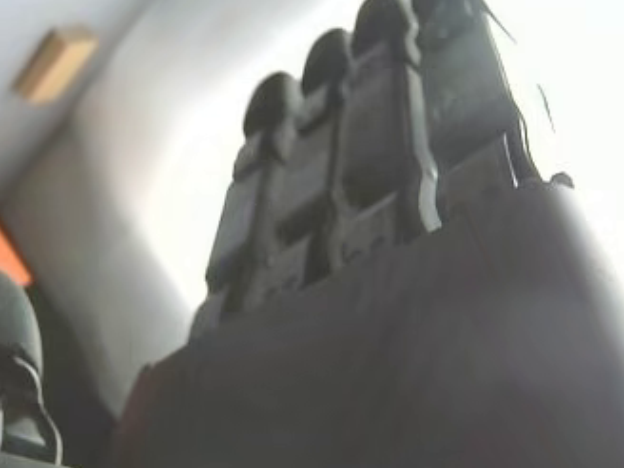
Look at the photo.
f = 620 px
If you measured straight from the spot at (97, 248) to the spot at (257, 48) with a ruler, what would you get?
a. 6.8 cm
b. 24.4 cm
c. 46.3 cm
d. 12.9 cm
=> b
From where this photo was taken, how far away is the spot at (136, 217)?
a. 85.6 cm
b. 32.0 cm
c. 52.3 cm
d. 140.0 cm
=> c
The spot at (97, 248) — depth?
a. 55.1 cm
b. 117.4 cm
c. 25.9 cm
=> a
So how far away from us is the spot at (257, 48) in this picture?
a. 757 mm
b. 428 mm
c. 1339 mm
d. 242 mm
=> b
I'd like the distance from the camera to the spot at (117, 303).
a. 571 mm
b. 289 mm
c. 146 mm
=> a
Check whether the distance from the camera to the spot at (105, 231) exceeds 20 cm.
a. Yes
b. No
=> a
